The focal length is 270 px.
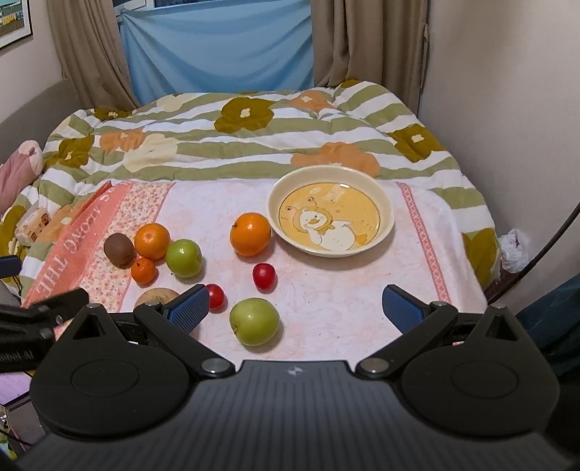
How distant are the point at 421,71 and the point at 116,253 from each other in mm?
1588

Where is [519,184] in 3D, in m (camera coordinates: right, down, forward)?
(0.792, -0.134, 0.698)

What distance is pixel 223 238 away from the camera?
41.0 cm

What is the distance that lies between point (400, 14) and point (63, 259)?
5.389ft

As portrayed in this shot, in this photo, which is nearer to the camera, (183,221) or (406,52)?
(183,221)

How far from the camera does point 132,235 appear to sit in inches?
16.39

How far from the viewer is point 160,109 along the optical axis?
1213 mm

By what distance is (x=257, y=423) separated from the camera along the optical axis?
39 mm

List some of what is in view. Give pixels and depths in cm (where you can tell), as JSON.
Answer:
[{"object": "striped flowered quilt", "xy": [254, 134], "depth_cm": 96.0}, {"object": "big orange", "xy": [250, 234], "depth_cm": 35.5}, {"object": "cream bowl", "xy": [386, 225], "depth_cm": 38.9}, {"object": "pink plush toy", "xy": [18, 170]}, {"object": "pink cloth", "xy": [326, 290], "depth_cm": 34.4}, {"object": "green apple", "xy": [255, 321], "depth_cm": 27.1}]

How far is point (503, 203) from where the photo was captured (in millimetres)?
799

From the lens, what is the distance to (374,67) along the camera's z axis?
1.20 metres

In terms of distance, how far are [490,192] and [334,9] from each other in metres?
1.08

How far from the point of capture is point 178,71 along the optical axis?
1.35 meters

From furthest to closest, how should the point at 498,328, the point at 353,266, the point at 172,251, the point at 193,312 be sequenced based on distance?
the point at 353,266 → the point at 172,251 → the point at 193,312 → the point at 498,328

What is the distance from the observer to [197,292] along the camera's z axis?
116 mm

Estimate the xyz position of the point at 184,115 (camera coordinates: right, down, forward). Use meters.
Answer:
(-0.511, -0.505, 1.123)

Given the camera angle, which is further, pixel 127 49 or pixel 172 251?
pixel 127 49

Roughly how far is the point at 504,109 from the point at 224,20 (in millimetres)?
1450
